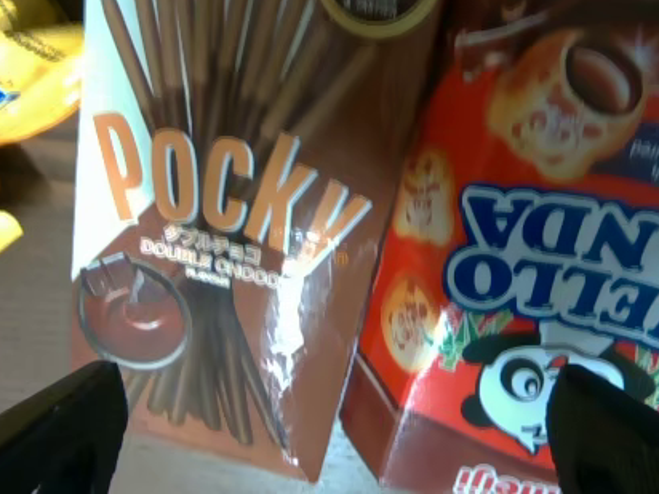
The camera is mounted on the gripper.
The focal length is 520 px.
> is the brown Pocky box @ 261,16 on the right or left of the robot hand in this shot?
Left.
> Which vertical direction in the image takes the gripper away from the brown Pocky box @ 261,16, down or up?
Down.
